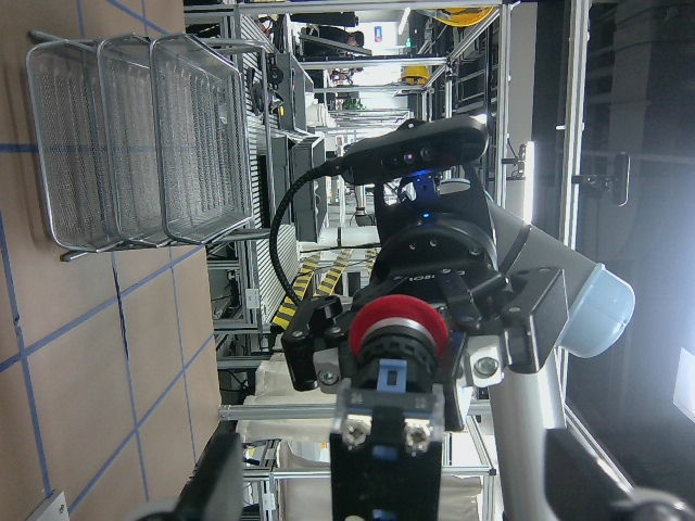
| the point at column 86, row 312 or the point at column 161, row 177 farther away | The point at column 86, row 312 |
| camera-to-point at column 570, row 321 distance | 0.406m |
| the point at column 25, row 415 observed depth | 0.598m |
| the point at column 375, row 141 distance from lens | 0.302m |
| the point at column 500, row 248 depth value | 0.398m |
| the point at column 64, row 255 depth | 0.682m |
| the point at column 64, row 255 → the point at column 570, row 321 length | 0.631m |
